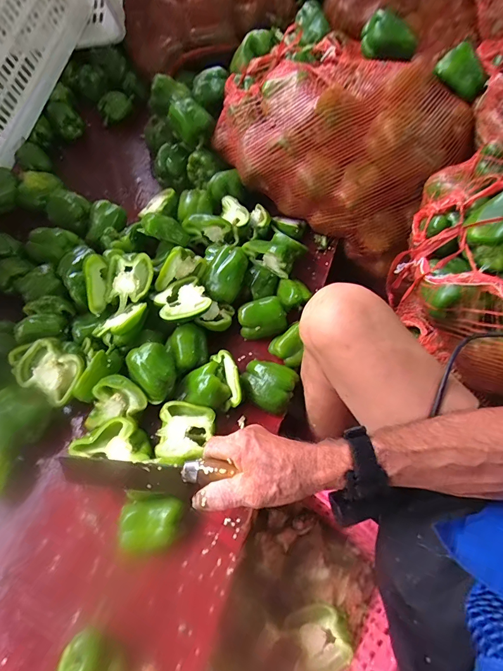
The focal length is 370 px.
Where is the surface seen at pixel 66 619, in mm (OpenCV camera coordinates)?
(-223, 342, 443)

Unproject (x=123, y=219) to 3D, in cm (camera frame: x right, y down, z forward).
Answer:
(-23.9, -21.8, 68.8)

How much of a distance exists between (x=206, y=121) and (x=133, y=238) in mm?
265

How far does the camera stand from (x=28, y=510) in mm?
505

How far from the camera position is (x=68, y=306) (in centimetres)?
59.8

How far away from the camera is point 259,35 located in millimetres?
737

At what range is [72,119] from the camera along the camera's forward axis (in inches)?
32.19

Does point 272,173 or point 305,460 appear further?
point 272,173

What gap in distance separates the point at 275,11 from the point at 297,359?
84.3 cm

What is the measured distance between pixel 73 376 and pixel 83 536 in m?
0.217

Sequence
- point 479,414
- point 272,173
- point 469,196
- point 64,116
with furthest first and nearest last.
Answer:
point 64,116
point 272,173
point 469,196
point 479,414

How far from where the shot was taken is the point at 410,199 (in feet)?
2.070

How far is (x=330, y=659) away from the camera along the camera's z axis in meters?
0.504

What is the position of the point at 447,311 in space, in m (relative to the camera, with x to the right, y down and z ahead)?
(0.255, -0.031, 0.477)

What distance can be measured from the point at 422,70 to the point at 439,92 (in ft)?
0.232

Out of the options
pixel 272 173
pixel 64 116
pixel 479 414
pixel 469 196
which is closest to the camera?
pixel 479 414

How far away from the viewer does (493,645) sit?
0.207 m

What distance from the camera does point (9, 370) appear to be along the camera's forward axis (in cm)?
55.1

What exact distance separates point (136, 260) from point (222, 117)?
13.22 inches

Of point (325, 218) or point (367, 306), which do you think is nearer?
point (367, 306)

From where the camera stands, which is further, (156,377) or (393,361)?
(156,377)

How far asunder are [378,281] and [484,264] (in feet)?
1.088
